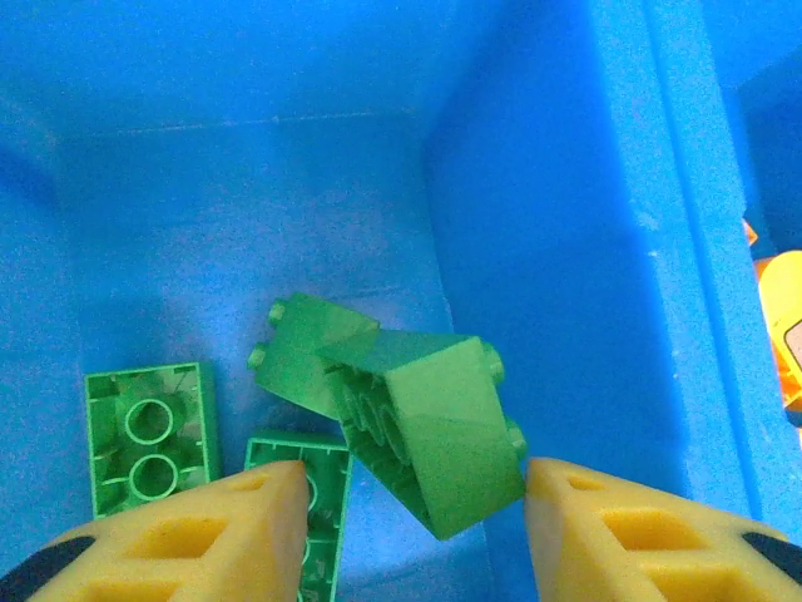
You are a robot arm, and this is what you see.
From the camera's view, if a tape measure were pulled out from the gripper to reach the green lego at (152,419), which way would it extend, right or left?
left
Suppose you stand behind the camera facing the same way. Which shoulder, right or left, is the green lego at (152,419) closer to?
left
